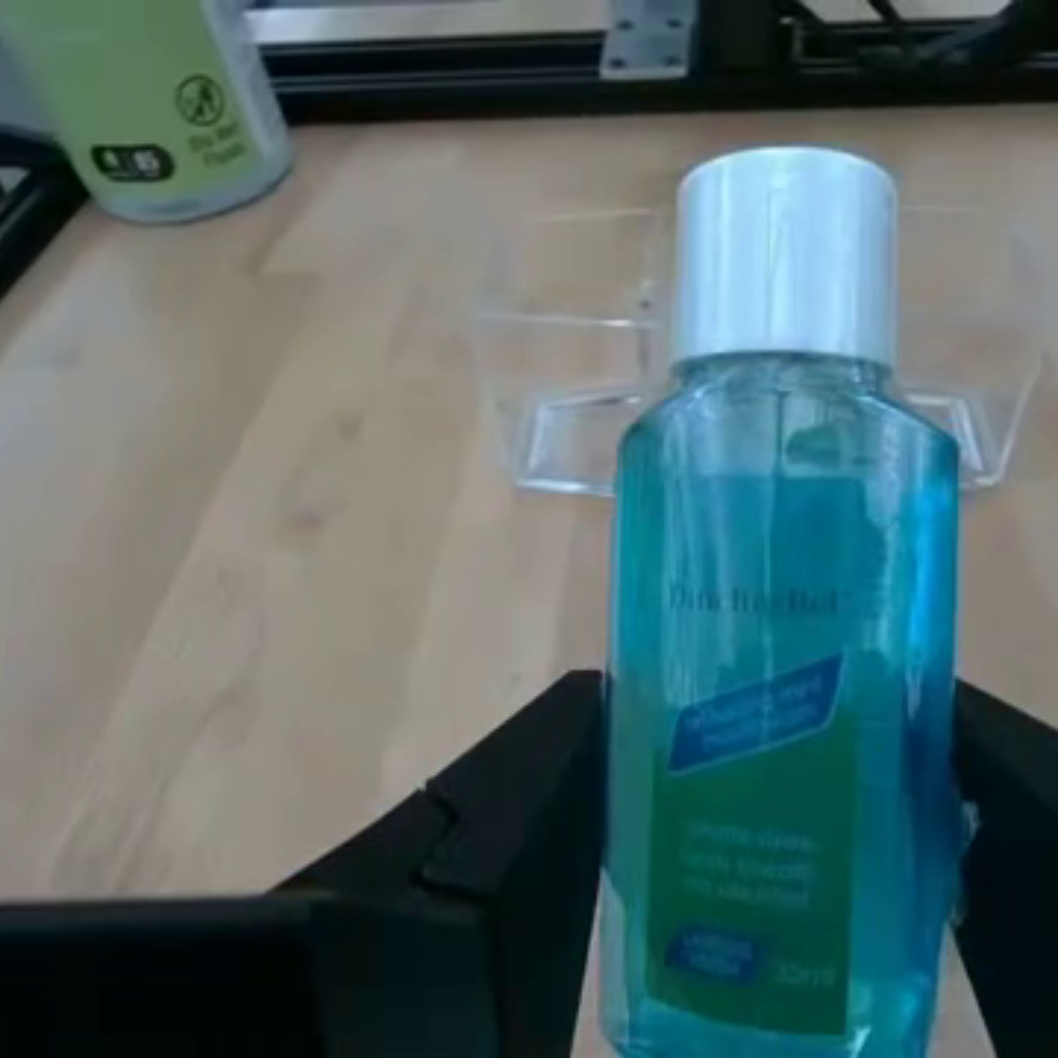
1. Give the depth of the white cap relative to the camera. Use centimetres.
8.7
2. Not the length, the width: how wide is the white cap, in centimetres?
2.0
